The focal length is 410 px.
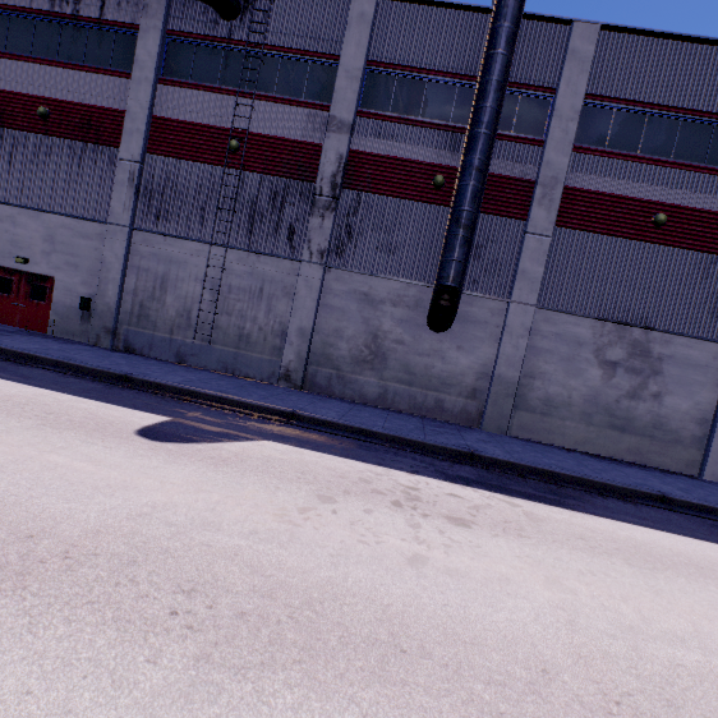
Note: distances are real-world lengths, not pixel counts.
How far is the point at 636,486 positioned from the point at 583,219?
9523 mm

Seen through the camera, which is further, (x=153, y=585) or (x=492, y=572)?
(x=492, y=572)

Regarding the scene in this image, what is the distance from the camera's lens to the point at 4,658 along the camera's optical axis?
107 inches

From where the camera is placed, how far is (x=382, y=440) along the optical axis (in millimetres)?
11020

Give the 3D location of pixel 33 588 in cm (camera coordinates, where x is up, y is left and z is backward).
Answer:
(-188, 265, -338)

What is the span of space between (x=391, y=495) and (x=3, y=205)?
2048 cm

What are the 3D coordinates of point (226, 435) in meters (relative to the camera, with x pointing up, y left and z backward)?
(-1.65, 2.83, -8.87)

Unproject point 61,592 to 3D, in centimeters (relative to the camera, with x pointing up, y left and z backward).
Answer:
(-192, 244, -340)

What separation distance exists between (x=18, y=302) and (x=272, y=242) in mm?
11202

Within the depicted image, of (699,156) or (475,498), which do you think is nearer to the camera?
(475,498)

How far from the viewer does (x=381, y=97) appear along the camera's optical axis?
51.9 feet

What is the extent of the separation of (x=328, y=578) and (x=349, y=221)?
45.5 ft

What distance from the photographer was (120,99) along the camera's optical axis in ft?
55.9

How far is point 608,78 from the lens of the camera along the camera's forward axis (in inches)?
576

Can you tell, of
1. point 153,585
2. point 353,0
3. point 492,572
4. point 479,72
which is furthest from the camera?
point 353,0

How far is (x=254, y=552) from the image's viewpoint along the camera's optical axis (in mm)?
4499

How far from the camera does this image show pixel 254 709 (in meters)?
2.63

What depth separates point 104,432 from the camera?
296 inches

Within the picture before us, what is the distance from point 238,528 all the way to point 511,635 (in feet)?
10.6

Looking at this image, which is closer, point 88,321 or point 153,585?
point 153,585

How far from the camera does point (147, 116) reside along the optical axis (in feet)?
54.7

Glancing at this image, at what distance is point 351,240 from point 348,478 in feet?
35.1

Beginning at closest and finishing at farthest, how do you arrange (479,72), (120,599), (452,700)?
(452,700) < (120,599) < (479,72)
